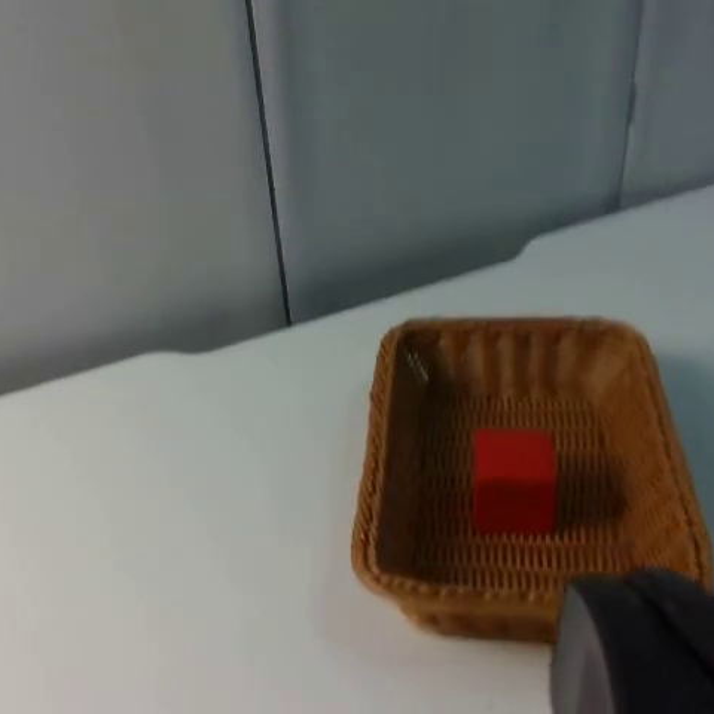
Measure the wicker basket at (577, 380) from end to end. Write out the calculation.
Actual size ~ 20.3 cm
Endpoints: (362, 479), (689, 479)
Apparent size = 689 - 362 = 327 px
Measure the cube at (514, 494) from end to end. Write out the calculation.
Actual size ~ 7.1 cm
Endpoints: (514, 429), (514, 533)
Apparent size = 533 - 429 = 104 px
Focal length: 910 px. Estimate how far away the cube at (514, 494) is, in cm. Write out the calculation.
Distance from the camera = focal length * actual size / apparent size = 910 * 7.1 / 104 = 62.1 cm
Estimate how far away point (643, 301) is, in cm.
84.8
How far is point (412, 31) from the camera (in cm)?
81.9
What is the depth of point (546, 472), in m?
0.598
